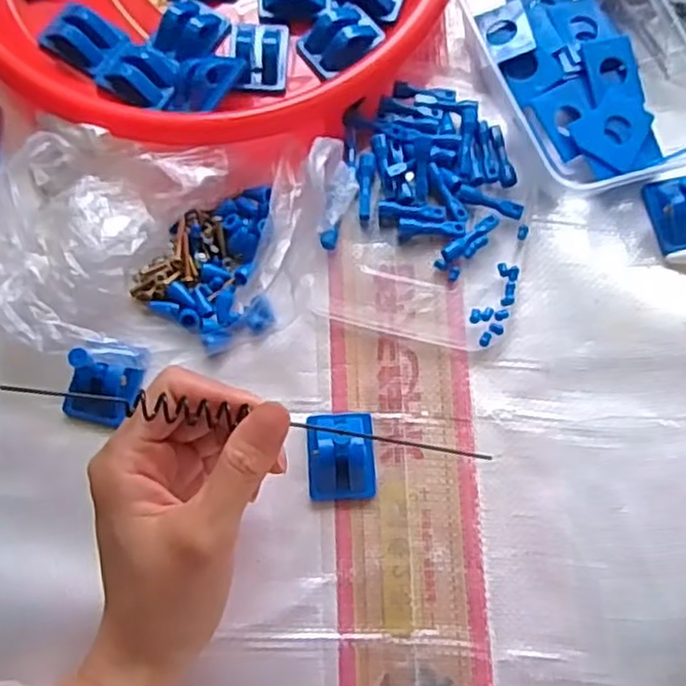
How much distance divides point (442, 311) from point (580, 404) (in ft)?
0.293

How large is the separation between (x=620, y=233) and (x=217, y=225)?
0.750ft

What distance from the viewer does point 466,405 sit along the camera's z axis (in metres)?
0.381

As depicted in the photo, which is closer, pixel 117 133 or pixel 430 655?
pixel 430 655

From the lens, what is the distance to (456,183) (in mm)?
415

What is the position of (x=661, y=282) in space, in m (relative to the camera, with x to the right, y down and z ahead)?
(0.180, -0.032, 0.410)

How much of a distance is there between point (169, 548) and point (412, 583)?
0.446ft

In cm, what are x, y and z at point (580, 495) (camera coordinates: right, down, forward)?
(12.4, 8.0, 36.5)

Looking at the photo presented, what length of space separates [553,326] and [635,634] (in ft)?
0.541

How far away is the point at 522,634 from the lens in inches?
13.40

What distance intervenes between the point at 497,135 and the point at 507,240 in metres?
0.063

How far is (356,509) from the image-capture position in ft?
1.189

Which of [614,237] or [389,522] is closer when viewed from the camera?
[389,522]

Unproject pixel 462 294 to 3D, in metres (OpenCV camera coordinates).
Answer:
(0.067, -0.024, 0.403)

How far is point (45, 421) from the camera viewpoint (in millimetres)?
372

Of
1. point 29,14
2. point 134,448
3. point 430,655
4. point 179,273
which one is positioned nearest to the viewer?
point 134,448

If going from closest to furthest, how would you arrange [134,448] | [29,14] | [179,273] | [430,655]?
[134,448]
[430,655]
[179,273]
[29,14]

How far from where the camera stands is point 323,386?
0.385 meters

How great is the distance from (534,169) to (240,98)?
6.98 inches

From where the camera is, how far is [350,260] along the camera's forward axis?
1.347 ft

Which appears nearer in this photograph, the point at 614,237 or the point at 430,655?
the point at 430,655

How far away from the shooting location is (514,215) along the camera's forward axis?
0.415 meters

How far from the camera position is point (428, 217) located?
16.14 inches
